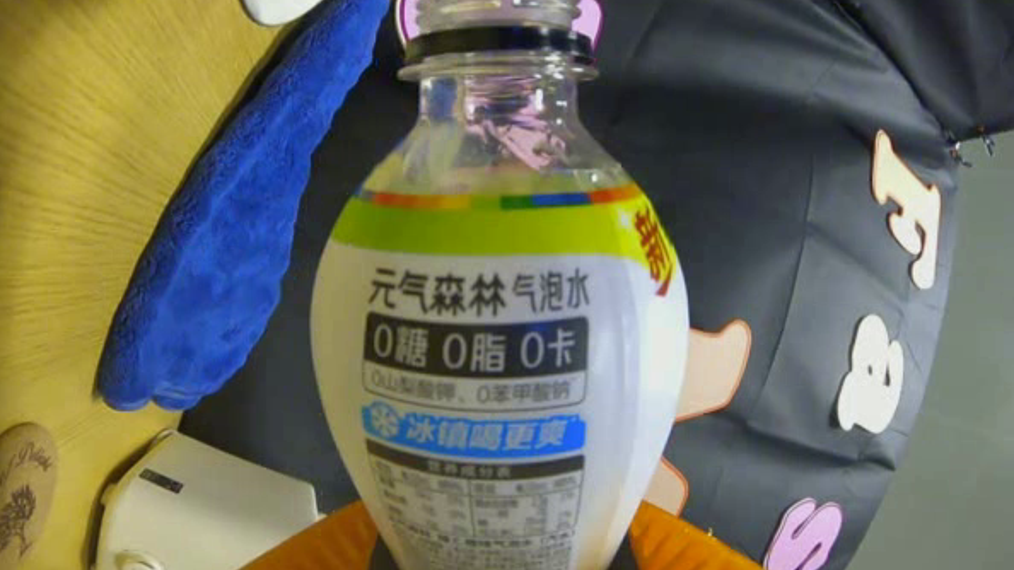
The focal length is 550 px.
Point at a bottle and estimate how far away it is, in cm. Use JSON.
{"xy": [501, 284], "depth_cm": 6.4}
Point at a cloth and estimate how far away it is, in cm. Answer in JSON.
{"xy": [197, 306], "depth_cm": 29.2}
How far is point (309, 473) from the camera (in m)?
0.535
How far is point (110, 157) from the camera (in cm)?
16.4
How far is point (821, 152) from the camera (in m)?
0.891
